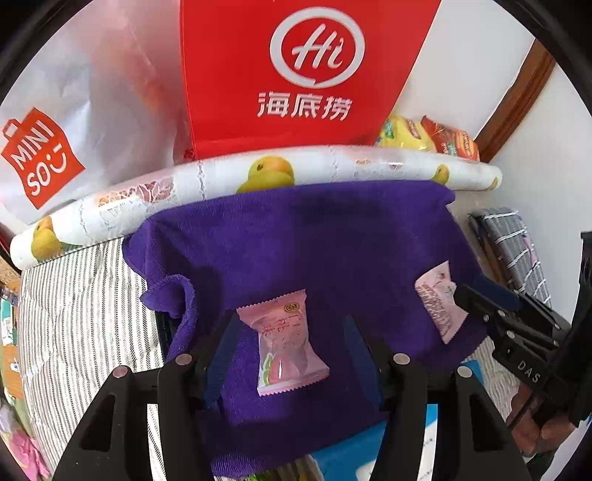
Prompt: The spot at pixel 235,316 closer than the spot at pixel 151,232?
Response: yes

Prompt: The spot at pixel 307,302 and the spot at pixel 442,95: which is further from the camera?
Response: the spot at pixel 442,95

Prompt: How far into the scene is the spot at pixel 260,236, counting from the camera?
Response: 20.5 centimetres

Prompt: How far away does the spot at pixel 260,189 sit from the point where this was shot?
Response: 19.1 centimetres

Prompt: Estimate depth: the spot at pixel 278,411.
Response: 14.2 centimetres

